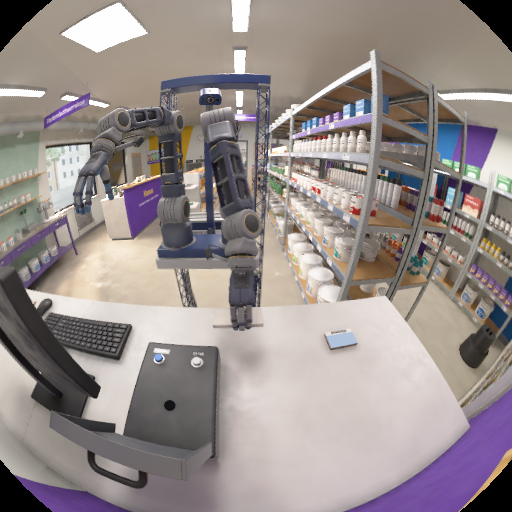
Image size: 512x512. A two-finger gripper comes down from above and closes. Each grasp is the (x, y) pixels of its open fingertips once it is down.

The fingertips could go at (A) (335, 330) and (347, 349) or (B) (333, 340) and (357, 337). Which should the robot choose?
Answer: A

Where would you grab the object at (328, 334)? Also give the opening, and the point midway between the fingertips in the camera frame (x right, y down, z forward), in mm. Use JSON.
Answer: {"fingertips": [[337, 329], [347, 351]], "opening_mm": 86, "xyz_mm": [253, 246, 505]}

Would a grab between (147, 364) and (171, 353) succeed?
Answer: Yes

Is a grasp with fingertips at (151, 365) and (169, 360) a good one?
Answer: No

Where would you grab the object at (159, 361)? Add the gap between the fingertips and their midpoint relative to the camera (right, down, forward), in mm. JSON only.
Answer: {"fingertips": [[150, 362], [167, 356]], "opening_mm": 44, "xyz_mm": [-216, 231, 362]}

